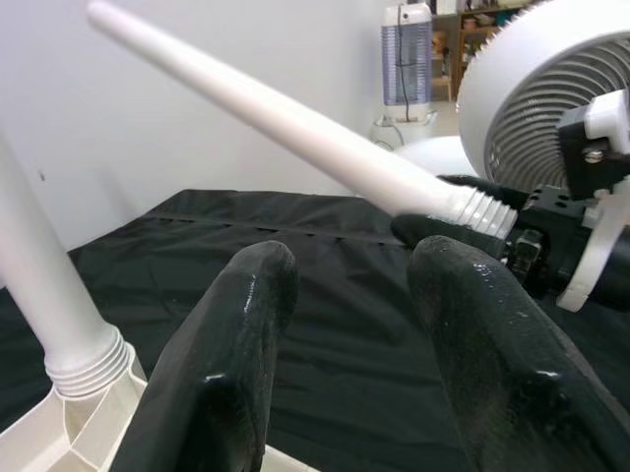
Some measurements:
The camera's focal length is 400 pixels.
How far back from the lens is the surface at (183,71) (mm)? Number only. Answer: 347
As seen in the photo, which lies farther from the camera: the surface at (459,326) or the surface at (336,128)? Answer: surface at (336,128)
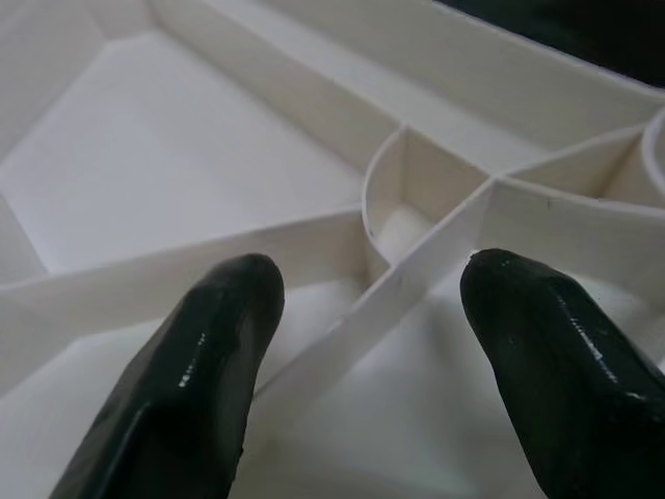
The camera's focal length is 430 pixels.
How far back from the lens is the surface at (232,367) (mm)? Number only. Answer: 64
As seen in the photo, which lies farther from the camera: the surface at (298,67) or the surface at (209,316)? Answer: surface at (298,67)
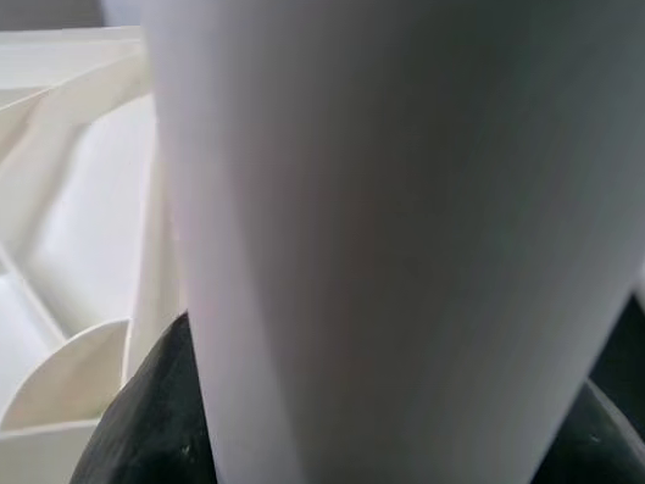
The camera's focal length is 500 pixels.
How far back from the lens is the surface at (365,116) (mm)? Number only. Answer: 42
